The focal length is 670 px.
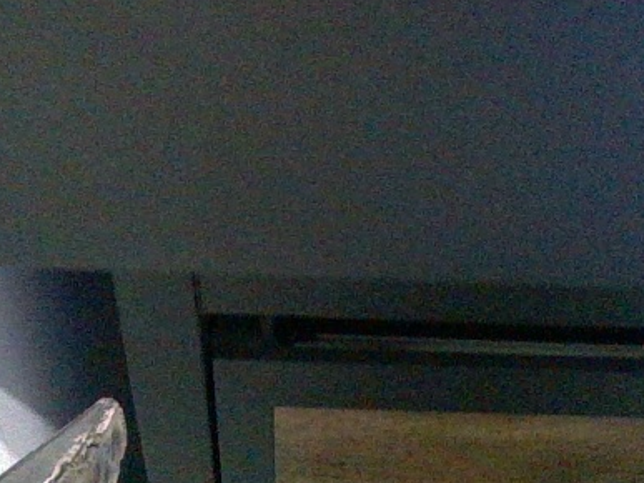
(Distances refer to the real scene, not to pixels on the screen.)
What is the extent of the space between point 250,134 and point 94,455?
0.346 feet

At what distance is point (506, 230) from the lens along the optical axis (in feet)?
0.609

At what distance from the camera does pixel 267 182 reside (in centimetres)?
18.2

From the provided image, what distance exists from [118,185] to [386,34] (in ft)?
0.270

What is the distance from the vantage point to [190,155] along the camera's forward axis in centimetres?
17.9

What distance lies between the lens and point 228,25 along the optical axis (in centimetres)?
16.3

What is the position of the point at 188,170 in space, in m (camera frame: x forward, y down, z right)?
(0.181, -0.019, -0.036)

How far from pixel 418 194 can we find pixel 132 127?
78 millimetres

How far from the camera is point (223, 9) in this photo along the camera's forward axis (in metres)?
0.161

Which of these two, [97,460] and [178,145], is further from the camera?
[178,145]

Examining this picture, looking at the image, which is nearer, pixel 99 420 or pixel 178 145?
pixel 99 420

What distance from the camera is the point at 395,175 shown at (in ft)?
0.588

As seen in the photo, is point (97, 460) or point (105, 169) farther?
point (105, 169)

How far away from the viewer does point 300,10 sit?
6.32 inches

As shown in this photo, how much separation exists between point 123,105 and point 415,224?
83 mm

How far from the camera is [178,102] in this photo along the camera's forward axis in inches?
6.78

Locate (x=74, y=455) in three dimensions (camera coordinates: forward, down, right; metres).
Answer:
(0.084, 0.028, -0.032)

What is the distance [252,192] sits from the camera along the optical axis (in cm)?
18.3

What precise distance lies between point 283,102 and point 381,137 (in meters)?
0.027

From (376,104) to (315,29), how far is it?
0.024 m

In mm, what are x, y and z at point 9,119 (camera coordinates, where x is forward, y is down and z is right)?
(177, -32, -82)
